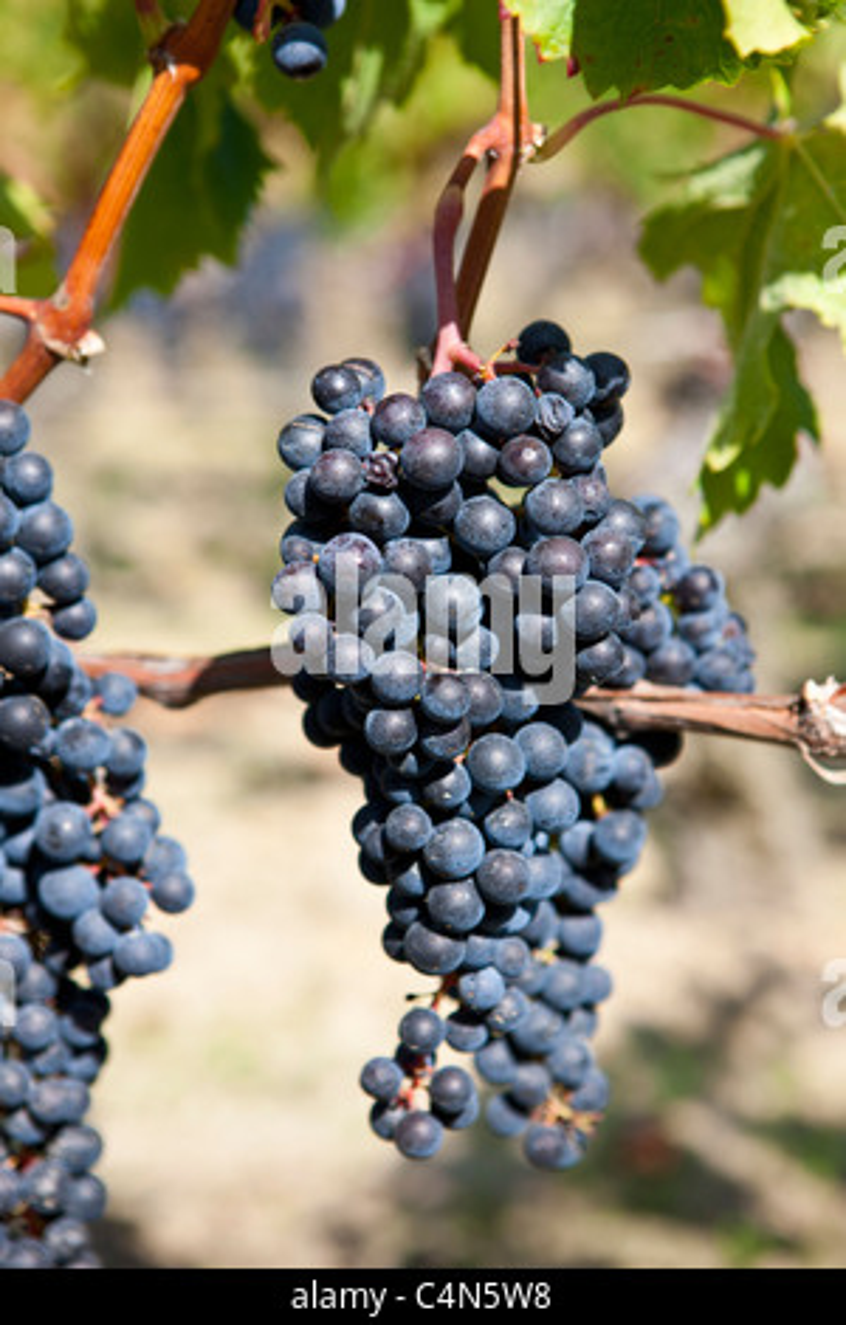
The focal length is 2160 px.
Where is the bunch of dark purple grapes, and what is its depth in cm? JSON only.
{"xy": [486, 711], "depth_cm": 45.8}
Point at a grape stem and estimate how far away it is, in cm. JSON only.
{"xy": [492, 204], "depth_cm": 49.3}
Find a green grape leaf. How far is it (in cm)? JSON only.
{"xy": [193, 193], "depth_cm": 66.5}
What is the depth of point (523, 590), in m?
0.454
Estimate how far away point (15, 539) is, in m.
0.490
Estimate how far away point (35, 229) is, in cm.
62.9
